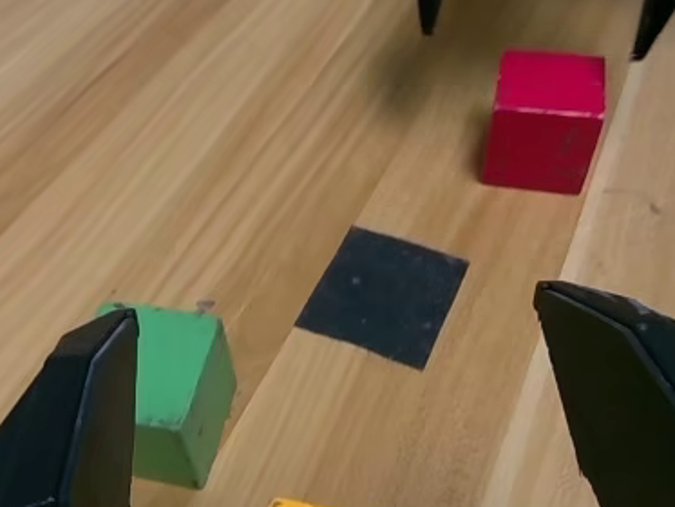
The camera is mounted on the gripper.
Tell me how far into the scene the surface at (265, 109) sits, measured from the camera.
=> 34.9 cm
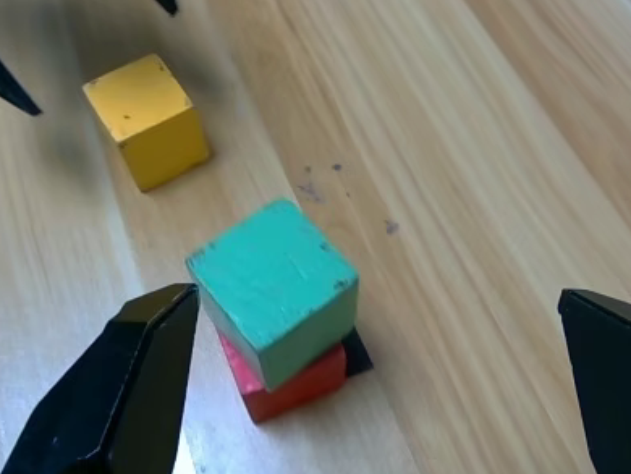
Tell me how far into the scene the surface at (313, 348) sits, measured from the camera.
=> 21.7 cm
